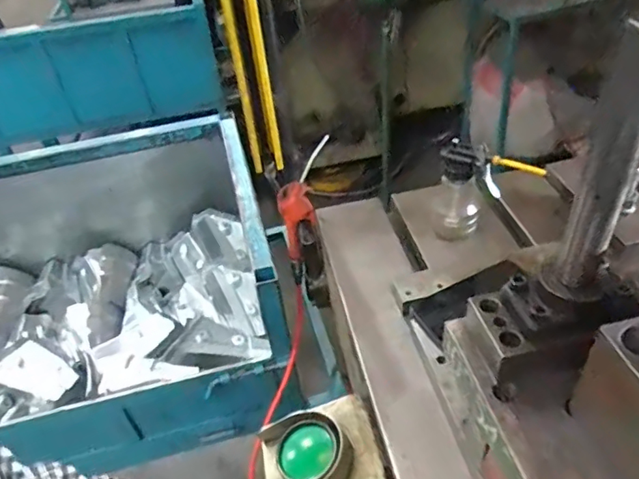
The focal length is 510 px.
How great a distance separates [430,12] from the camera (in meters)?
2.58

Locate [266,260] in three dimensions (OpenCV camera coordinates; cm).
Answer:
(-9.1, 3.7, 88.4)

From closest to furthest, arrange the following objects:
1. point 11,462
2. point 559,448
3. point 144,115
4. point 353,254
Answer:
point 11,462, point 559,448, point 353,254, point 144,115

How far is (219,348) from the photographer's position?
109.7 centimetres

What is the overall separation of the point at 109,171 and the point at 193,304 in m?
0.47

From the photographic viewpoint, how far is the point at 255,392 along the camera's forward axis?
100.1 cm

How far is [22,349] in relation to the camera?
1089mm

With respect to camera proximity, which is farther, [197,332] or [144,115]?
[144,115]

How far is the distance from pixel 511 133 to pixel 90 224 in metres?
2.06

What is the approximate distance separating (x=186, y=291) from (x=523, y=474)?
101.0cm

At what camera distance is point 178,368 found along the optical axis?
1.04 metres

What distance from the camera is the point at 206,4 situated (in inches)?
91.62

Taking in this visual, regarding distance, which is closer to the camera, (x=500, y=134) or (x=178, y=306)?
(x=178, y=306)

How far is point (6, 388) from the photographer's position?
105.7 cm

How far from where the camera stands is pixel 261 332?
124.2 cm

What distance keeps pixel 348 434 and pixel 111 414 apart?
574mm

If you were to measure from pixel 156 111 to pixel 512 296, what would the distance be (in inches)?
96.52

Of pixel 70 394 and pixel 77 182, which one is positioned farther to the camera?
pixel 77 182

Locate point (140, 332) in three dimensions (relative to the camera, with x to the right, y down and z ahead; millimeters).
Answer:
(-391, 203, 1123)

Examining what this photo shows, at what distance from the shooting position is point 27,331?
4.126ft

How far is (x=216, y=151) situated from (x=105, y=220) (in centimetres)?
46.8

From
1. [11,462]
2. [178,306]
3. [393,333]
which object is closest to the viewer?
[11,462]

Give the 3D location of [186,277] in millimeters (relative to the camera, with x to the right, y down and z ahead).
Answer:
(-330, 95, 1281)
